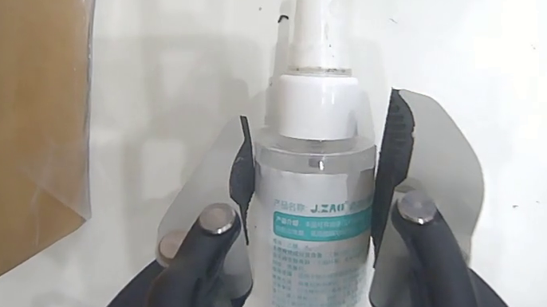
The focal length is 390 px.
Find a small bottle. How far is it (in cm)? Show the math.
Position in the image: (312, 202)
Endpoints: (256, 177), (373, 185)
Apparent size = sqrt((373 - 256)^2 + (185 - 177)^2) = 117 px
Real size ≈ 3.4 cm
Depth = focal length * real size / apparent size = 390 * 3.4 / 117 = 11.3 cm
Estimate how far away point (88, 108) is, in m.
0.16
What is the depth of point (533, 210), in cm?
14.4
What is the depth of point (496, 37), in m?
0.14
